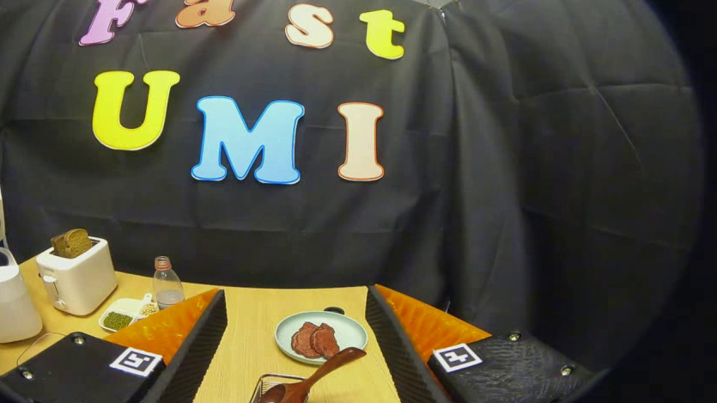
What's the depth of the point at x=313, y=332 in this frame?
0.520m
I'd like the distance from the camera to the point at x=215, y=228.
0.780m
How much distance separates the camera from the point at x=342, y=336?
0.528m
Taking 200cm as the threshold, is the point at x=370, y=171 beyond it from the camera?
no
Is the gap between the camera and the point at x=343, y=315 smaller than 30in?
yes
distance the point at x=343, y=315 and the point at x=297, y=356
0.170m
